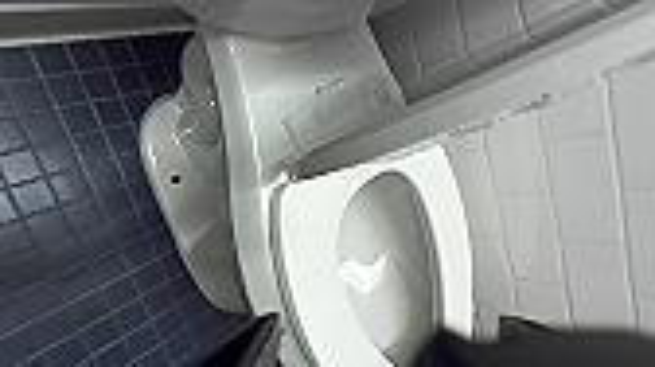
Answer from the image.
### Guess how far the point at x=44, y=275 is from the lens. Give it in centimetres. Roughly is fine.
56

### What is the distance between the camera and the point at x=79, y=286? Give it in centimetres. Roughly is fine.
60

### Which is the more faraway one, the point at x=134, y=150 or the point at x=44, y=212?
point at x=134, y=150

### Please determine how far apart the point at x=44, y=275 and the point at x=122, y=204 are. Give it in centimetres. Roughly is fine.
16

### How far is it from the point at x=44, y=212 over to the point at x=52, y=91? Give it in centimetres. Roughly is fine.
21

